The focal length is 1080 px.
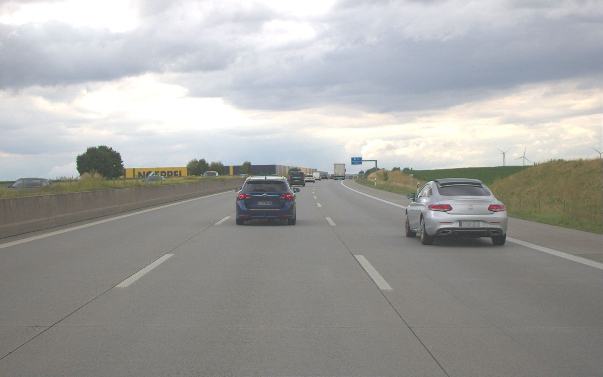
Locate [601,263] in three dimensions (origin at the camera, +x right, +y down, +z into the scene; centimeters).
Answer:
(524, 136, 1863)

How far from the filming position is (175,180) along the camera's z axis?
199 feet

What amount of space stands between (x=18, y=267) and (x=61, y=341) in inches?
314

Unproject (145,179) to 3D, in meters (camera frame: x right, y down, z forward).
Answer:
(-6.98, -0.25, 48.93)

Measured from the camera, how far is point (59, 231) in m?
27.3

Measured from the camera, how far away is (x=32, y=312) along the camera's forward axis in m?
11.7

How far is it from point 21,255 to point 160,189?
3161 centimetres

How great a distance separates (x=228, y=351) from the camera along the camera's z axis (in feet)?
30.3

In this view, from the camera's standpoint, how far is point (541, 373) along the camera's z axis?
8300 mm

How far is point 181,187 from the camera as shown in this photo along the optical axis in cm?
5971

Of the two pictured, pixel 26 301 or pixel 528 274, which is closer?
pixel 26 301

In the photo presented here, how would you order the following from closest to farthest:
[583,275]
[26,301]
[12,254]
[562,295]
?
[26,301]
[562,295]
[583,275]
[12,254]

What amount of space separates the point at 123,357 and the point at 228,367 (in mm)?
1013

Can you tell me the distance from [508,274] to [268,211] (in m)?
13.5

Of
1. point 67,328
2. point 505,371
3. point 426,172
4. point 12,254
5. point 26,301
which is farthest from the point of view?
point 426,172

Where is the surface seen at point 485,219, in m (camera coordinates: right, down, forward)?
(3.60, 0.67, 20.84)

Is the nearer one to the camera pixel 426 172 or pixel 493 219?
pixel 493 219

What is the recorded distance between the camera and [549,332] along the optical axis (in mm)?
10468

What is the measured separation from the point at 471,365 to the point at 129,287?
674 cm

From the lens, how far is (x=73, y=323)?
1100 centimetres

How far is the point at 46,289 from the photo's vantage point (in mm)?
14042

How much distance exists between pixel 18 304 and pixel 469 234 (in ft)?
35.0

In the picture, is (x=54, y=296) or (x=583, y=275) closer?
(x=54, y=296)
